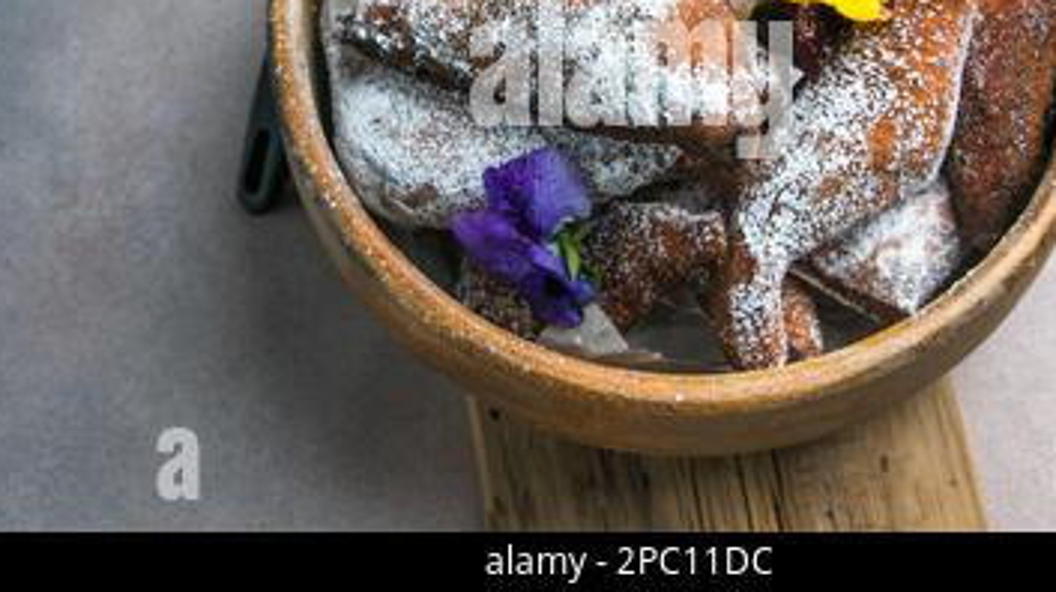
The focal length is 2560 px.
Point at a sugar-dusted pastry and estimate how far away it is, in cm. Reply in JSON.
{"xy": [596, 37], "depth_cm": 71.8}
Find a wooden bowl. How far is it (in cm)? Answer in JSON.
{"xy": [683, 399], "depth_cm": 72.4}
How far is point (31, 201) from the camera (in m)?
0.974
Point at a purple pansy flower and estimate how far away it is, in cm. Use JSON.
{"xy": [533, 234], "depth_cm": 72.4}
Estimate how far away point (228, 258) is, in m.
0.960
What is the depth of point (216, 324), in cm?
95.0
